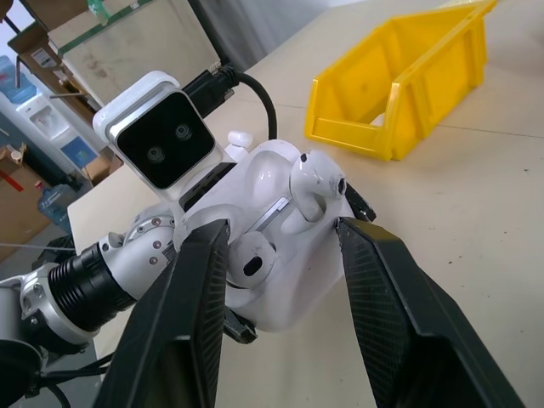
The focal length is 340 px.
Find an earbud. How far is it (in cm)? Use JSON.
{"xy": [316, 178], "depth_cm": 10.6}
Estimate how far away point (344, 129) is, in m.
0.345
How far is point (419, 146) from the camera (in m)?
0.344
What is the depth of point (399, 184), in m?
0.320
